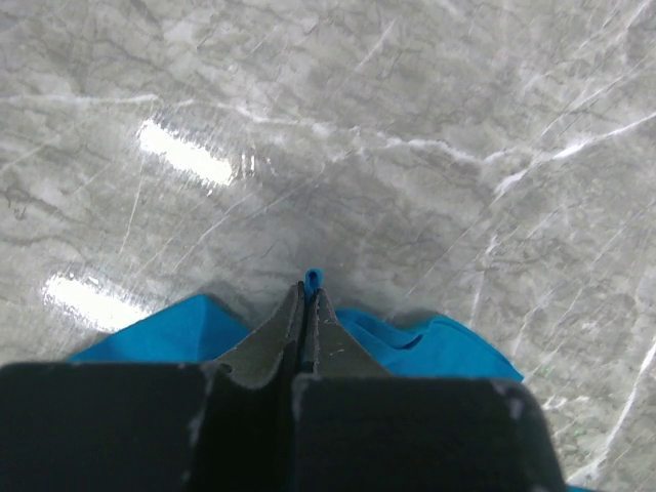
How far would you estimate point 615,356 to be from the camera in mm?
233

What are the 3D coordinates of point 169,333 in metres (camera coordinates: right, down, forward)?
(-0.070, 0.038, 0.179)

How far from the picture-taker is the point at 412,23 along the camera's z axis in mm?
186

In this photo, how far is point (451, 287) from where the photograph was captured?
8.12 inches

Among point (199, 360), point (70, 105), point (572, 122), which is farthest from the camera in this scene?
point (572, 122)

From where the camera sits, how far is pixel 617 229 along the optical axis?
0.222 metres

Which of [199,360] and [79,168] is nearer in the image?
[79,168]

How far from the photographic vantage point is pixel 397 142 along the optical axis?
0.627 ft

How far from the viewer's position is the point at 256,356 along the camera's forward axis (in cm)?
8.4

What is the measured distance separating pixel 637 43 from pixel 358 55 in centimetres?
15.4

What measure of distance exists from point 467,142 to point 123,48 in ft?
0.526

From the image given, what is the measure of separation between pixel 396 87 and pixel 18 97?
15.9cm

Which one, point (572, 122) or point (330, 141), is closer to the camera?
point (330, 141)

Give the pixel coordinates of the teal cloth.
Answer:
(312,277)

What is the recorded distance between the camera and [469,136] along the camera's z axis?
198 mm

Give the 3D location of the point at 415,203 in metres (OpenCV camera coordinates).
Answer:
(0.044, -0.022, 0.197)

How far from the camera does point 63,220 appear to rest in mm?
167

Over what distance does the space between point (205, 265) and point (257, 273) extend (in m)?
0.024
